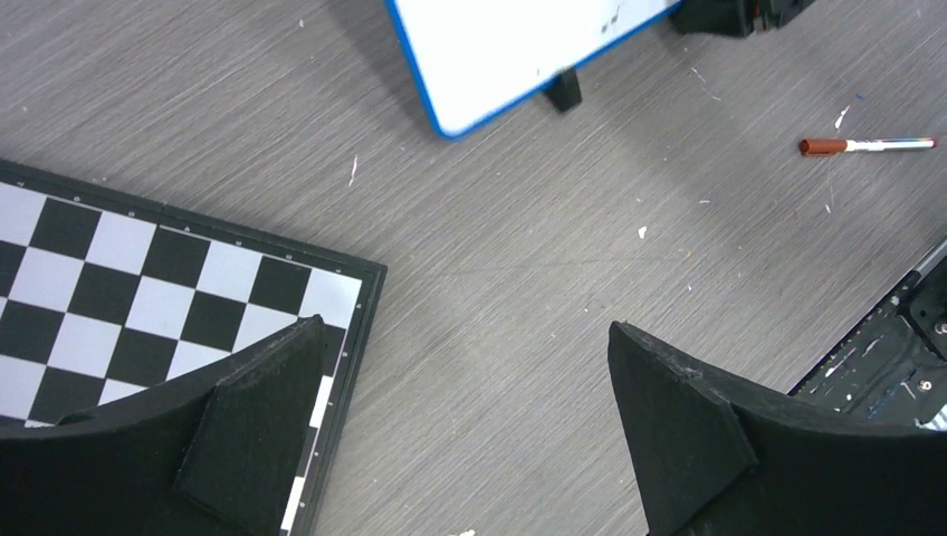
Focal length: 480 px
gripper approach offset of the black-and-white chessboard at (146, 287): 11.8cm.
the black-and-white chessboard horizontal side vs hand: Left.
